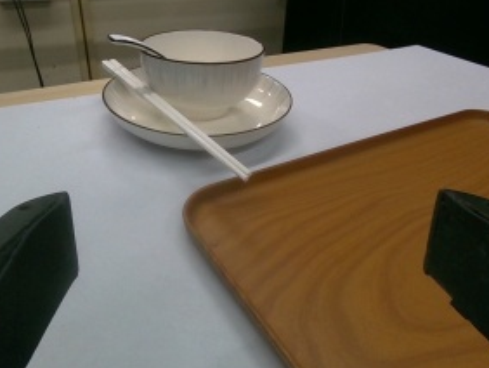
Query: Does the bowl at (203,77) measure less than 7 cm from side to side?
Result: no
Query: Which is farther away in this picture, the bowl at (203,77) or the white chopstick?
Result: the white chopstick
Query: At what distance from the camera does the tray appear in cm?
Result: approx. 24.4 cm
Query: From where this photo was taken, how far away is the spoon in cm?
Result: approx. 30.9 cm
